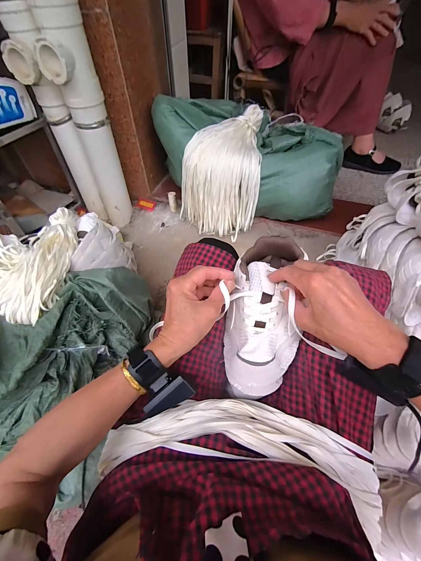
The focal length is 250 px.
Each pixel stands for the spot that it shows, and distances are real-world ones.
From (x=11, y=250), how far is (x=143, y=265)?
1.414ft

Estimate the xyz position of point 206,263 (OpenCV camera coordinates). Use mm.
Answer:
(-9, -25, 414)

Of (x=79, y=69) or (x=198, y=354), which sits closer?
(x=198, y=354)

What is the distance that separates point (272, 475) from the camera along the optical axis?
256mm

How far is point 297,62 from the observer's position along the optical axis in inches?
40.00

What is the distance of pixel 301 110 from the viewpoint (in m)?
1.115

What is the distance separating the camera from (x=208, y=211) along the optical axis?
93.1cm

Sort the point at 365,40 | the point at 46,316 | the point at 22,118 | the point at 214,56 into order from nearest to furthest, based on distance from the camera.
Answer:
1. the point at 46,316
2. the point at 22,118
3. the point at 365,40
4. the point at 214,56

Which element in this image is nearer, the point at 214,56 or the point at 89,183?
the point at 89,183

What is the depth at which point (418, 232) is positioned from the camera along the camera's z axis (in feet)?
2.080

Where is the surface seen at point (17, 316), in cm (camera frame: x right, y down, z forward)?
(-47.6, 9.1, 59.1)

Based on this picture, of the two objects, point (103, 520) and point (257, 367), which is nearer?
point (103, 520)

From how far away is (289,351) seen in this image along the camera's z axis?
36.9 centimetres

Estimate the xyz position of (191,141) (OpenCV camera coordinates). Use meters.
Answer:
(-0.066, -0.445, 0.852)

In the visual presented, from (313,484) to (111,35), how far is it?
1081mm

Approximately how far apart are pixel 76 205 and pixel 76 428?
110.1 cm

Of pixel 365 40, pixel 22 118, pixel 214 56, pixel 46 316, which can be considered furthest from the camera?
pixel 214 56

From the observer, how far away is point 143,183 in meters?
1.089

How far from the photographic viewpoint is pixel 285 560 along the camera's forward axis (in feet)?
0.609

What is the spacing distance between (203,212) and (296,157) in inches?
13.45

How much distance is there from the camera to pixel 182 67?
3.805ft

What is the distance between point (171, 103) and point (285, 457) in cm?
99.2

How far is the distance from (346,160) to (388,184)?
0.589 meters
